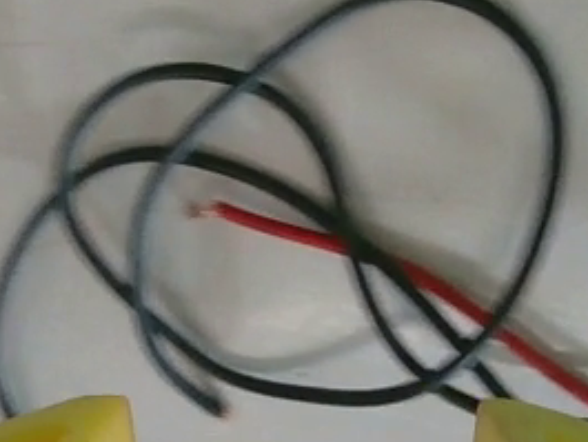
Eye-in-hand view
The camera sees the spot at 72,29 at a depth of 175 millimetres.
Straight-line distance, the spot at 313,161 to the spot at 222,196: 22 millimetres.
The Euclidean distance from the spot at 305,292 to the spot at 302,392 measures 24 millimetres.
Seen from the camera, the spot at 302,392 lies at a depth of 192 millimetres.
